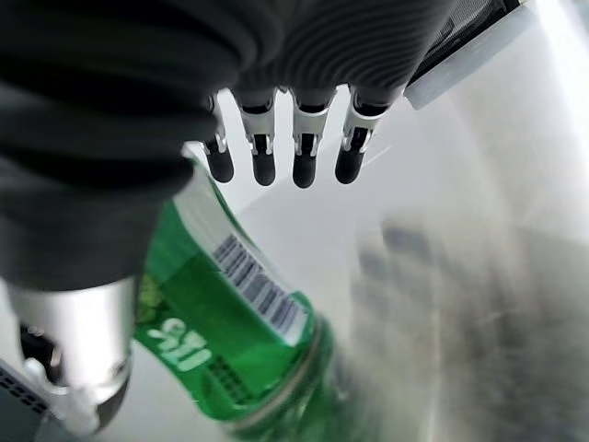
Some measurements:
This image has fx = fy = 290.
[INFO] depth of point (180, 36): 1.9 inches
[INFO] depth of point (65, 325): 2.5 inches
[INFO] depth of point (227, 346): 4.7 inches
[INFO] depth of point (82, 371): 2.8 inches
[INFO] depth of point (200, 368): 4.7 inches
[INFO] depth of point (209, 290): 4.6 inches
